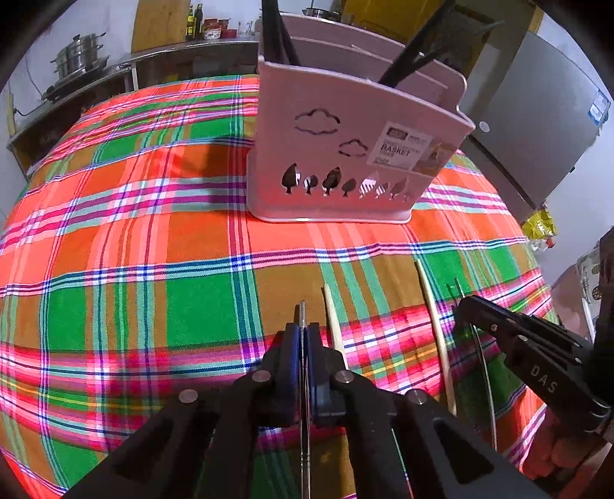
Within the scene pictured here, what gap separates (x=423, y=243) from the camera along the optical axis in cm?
18.9

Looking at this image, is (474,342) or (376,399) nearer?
(376,399)

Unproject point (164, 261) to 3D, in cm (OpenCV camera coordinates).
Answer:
(-9.0, -0.4, 13.3)

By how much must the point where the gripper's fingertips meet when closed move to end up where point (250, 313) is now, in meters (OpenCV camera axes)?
(-0.031, -0.009, 0.002)

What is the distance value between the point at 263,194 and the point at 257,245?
3.5 cm

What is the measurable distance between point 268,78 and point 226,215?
3.95 inches

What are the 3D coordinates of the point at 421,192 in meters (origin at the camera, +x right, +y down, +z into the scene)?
(0.097, -0.063, 0.171)

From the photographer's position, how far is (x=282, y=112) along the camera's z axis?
0.100 meters

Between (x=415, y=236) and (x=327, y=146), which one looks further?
(x=415, y=236)

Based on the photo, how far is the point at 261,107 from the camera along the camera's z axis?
0.100 meters

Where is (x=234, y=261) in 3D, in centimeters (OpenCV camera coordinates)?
(-4.4, -0.5, 14.5)

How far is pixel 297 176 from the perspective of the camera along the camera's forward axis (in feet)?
0.469

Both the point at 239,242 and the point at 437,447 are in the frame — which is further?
the point at 239,242

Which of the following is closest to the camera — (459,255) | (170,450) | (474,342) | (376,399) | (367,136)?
(170,450)

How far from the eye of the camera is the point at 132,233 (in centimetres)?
13.5

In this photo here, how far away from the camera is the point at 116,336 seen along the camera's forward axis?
105 mm

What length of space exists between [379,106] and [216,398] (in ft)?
0.496

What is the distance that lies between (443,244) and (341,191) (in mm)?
113

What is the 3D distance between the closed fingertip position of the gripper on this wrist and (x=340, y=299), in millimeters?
33

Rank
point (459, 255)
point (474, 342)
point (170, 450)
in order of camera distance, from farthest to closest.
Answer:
point (459, 255)
point (474, 342)
point (170, 450)

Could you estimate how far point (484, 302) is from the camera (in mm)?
137

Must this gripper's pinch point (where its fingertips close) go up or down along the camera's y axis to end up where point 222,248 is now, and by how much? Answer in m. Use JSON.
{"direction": "up", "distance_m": 0.048}

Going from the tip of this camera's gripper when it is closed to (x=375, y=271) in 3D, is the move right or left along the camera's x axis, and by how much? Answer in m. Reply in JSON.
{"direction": "right", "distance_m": 0.051}

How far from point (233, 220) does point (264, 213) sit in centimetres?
2.3

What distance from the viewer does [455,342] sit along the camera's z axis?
0.485ft

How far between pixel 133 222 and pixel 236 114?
0.171 m

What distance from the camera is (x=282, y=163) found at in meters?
0.132
